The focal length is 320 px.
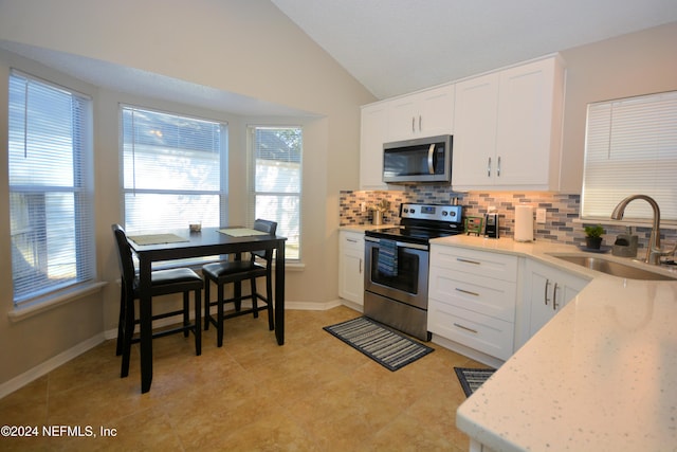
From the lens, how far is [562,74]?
2387 mm

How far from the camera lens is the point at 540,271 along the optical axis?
2.08m

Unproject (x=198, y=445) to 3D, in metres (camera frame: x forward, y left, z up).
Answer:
(1.65, 0.72, -1.12)

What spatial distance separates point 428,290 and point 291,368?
1287 millimetres

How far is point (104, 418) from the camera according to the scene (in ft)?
5.97

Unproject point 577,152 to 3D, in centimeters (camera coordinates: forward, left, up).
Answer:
(242, -180, 55)

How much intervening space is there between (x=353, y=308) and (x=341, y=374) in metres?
1.31

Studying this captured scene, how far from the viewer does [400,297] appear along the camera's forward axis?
298cm

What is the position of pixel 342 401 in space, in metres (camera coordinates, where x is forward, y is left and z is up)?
(2.03, -0.02, -1.11)

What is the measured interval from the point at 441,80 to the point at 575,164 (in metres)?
1.45

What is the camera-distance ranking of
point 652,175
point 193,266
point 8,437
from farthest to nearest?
point 193,266 → point 652,175 → point 8,437

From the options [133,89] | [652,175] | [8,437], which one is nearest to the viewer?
[8,437]

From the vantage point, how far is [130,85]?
255cm

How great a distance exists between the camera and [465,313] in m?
2.53

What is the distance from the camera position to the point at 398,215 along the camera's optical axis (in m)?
3.82

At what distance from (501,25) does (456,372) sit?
262 centimetres

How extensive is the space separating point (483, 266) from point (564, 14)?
72.1 inches

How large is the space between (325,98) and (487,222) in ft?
6.66

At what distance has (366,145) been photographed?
3.64 meters

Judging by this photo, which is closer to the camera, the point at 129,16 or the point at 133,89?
the point at 129,16

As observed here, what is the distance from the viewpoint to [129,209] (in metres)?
2.87

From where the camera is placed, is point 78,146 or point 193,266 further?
point 193,266

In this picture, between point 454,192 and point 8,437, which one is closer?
point 8,437
